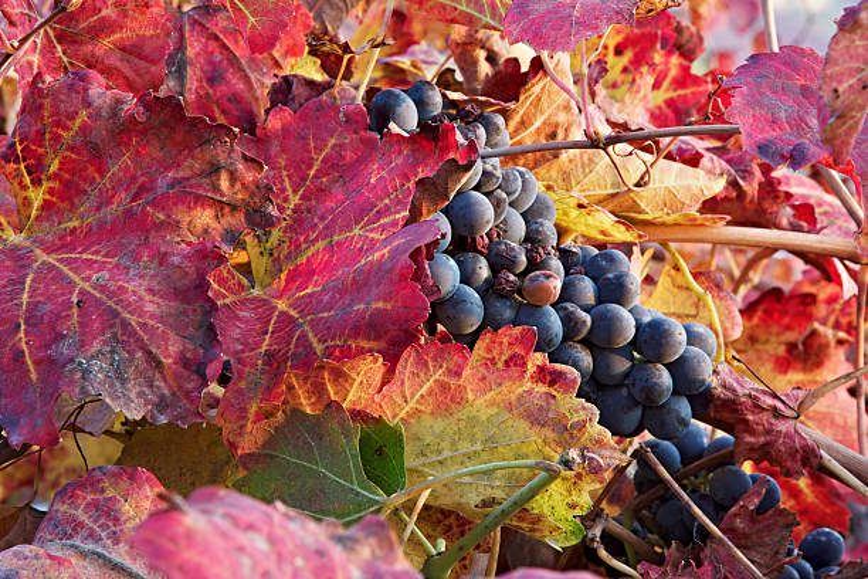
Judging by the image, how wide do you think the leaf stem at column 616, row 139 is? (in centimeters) 0.3 cm
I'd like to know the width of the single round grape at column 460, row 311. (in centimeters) 1.4 cm
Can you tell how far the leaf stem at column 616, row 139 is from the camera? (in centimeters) 43.8 cm
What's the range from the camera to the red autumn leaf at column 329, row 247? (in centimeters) 38.5 cm
